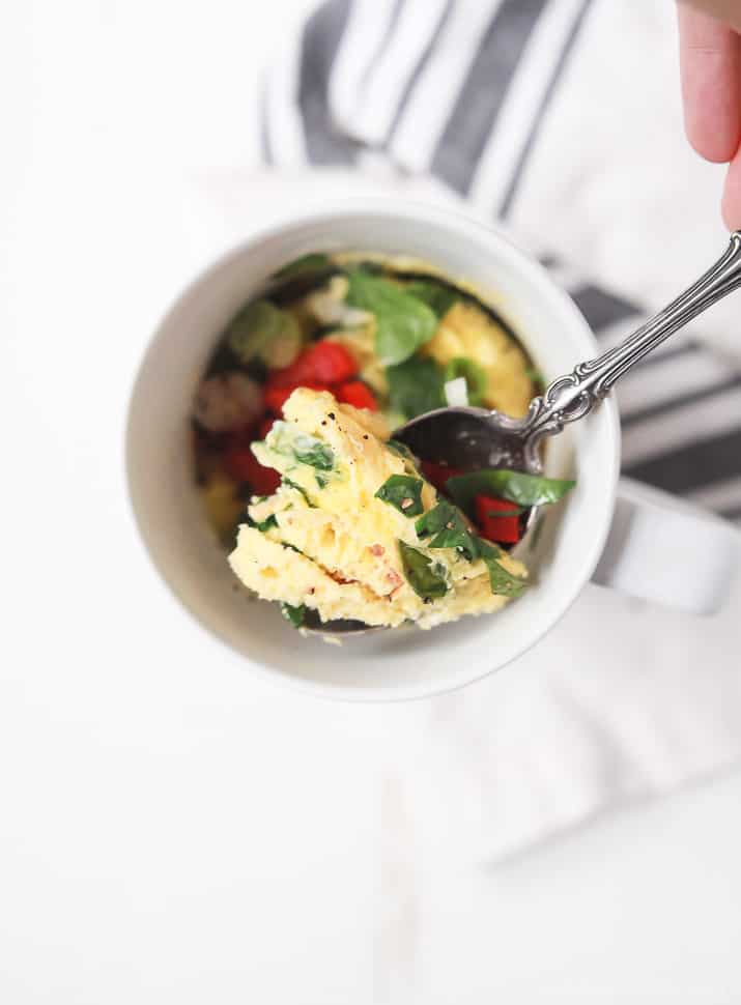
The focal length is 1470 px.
Measured along its longest side, the green herb piece at pixel (507, 488) is about 2.2 cm.
Looking through the camera, the diced red pepper at pixel (316, 367) is about 28.1 cm away.
Between the green herb piece at pixel (507, 488) and the diced red pepper at pixel (316, 367), the distance is 4.6 cm.
Width-wise, the green herb piece at pixel (507, 488) comes in at 0.8 cm.
Physically, the diced red pepper at pixel (316, 367) is about 1.7 cm in length.
